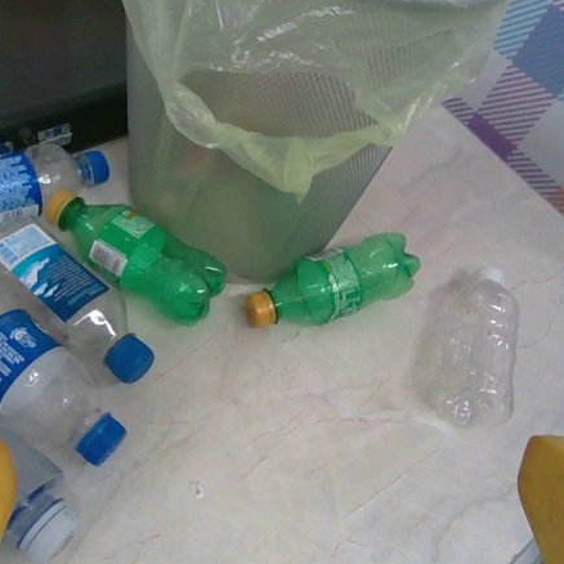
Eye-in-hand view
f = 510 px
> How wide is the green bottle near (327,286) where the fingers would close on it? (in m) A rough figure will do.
0.05 metres
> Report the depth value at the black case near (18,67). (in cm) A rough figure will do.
47 centimetres
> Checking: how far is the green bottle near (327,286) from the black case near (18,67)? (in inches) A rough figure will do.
14 inches
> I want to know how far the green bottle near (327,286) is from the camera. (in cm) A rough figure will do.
42 centimetres
